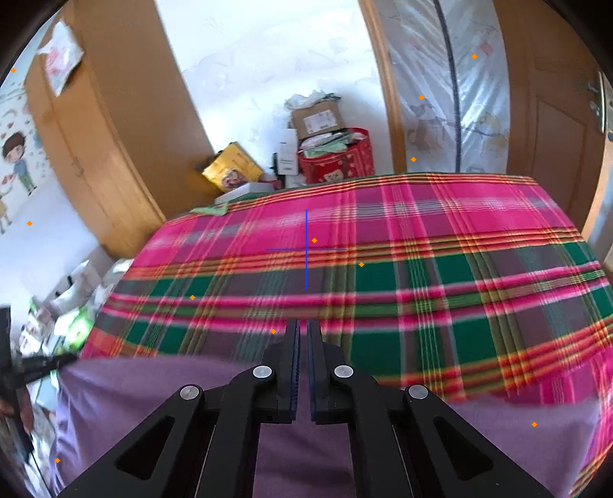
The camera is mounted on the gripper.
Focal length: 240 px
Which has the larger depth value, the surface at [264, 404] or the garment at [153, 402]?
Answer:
garment at [153, 402]
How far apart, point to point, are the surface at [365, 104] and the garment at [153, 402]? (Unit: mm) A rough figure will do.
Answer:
1176
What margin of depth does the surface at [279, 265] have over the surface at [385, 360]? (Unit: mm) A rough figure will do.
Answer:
102
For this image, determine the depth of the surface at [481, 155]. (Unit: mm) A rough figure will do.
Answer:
1065
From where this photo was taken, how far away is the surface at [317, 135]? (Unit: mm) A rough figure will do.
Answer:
896
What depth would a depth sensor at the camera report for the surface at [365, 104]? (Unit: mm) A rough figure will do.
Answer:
864
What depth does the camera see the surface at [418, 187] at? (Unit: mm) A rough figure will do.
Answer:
293
